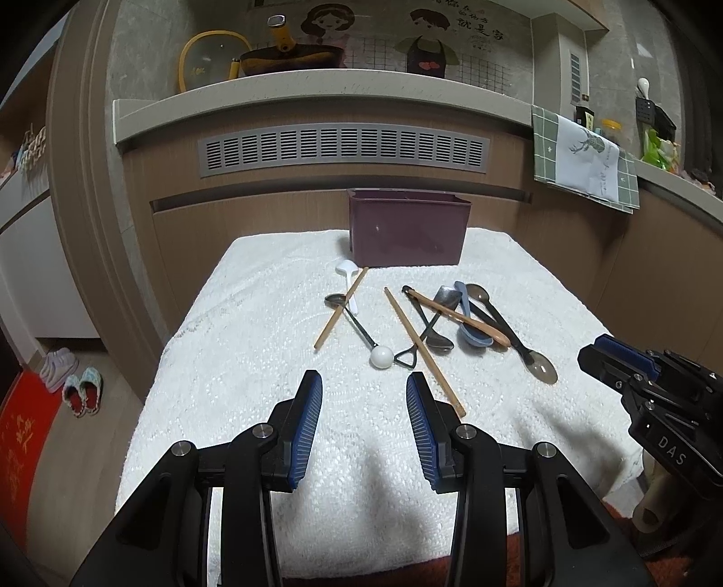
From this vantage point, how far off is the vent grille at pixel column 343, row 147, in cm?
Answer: ~45.9 cm.
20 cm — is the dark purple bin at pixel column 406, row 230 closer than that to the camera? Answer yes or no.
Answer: No.
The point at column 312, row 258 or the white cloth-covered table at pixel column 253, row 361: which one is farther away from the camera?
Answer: The point at column 312, row 258.
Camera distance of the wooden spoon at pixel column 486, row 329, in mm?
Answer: ~285 mm.
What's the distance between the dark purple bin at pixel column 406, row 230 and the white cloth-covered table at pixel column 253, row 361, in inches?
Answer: ~10.9 in.
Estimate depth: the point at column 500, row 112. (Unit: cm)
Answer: ~41.4 cm.
